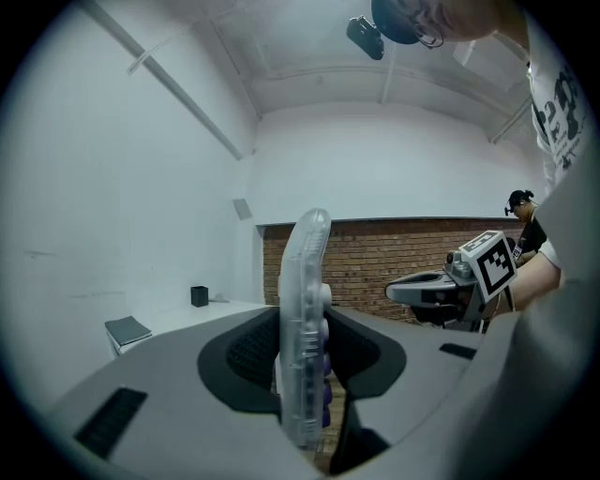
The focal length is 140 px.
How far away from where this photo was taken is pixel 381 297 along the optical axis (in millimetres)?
1423

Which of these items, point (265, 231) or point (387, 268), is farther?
point (265, 231)

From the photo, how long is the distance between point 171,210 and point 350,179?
5.490 feet

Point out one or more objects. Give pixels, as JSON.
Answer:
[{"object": "calculator", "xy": [307, 308]}]

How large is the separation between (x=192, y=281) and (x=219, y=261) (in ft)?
1.142

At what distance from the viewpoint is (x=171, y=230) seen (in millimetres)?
743

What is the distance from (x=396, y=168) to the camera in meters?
1.406

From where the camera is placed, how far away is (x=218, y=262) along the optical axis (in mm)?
1192

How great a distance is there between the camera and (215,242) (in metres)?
1.169

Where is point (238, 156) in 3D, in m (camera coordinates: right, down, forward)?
(-0.738, -0.986, 1.460)

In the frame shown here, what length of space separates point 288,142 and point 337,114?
33.89 inches

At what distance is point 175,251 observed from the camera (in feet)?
2.539

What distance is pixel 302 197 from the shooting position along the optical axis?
1.545 metres

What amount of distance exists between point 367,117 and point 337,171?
1088 mm

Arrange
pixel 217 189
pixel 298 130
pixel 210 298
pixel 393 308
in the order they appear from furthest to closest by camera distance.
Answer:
pixel 298 130, pixel 393 308, pixel 217 189, pixel 210 298

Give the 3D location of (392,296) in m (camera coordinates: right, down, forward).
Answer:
(0.140, 0.089, 0.186)

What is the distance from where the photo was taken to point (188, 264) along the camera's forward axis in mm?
873

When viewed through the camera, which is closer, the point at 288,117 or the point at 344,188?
the point at 344,188
